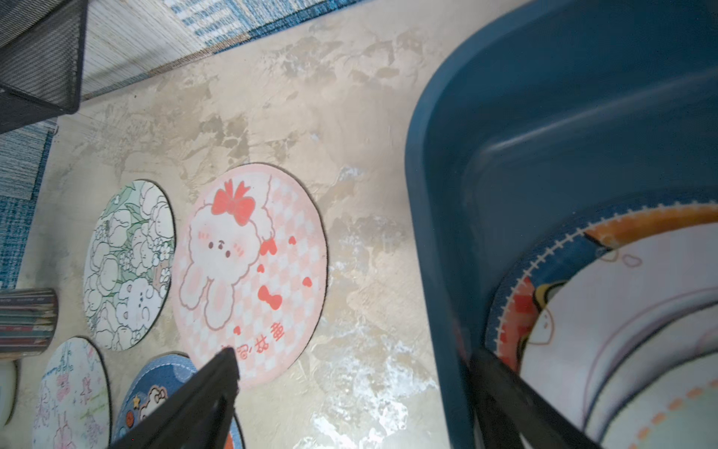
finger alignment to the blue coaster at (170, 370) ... 17.7 centimeters left, 13.8 centimeters down
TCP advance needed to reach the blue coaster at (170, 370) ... 9.3 centimeters
